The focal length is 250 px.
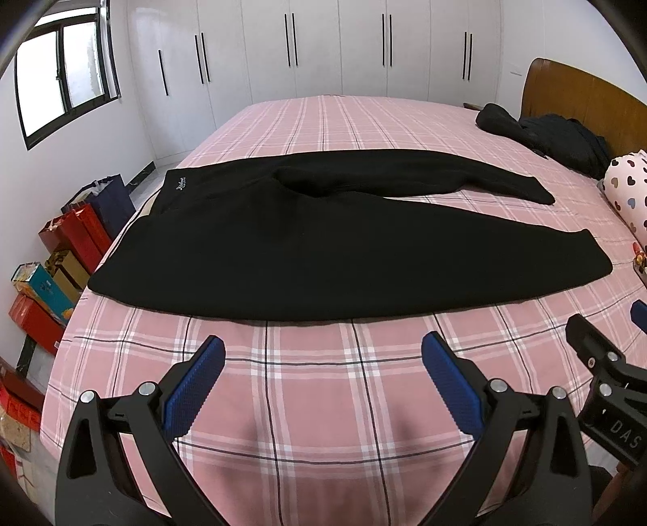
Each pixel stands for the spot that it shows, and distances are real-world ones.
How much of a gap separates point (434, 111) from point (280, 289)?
121.4 centimetres

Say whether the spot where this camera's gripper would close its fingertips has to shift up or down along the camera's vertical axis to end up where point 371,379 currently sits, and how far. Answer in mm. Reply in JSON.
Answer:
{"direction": "down", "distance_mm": 64}

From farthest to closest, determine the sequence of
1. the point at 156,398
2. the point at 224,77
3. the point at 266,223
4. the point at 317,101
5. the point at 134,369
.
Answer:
the point at 224,77, the point at 317,101, the point at 266,223, the point at 134,369, the point at 156,398

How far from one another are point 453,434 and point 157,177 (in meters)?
2.714

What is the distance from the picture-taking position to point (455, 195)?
394mm

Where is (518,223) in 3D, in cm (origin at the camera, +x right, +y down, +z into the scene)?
(33.5, -7.0, 32.5)

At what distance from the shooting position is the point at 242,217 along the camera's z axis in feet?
1.069

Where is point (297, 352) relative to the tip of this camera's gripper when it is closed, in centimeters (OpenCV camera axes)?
(-2.3, 4.5, 8.4)

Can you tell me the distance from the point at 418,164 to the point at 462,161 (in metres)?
0.133

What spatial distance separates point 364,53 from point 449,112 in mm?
1131

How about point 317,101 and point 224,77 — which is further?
point 224,77

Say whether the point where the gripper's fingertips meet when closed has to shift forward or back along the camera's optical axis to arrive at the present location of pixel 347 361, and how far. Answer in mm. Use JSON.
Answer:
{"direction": "forward", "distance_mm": 79}

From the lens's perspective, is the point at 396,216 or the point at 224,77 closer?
the point at 396,216

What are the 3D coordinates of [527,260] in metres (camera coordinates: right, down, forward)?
(0.297, -0.006, 0.270)

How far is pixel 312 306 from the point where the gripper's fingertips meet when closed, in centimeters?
10.9

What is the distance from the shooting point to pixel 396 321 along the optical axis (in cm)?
23.6

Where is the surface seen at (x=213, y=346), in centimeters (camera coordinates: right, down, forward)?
(-4.9, 3.7, 10.1)

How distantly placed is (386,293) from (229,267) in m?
0.174

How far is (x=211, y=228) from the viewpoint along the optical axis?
1.028 ft

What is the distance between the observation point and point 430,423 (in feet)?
0.527

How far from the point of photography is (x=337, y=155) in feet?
1.557

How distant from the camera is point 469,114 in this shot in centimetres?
107.2

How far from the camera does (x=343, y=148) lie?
0.538 metres

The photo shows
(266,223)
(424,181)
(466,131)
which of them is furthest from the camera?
(466,131)

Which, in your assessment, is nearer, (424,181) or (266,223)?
(266,223)

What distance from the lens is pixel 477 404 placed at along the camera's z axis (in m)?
0.059

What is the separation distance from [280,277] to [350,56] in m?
2.180
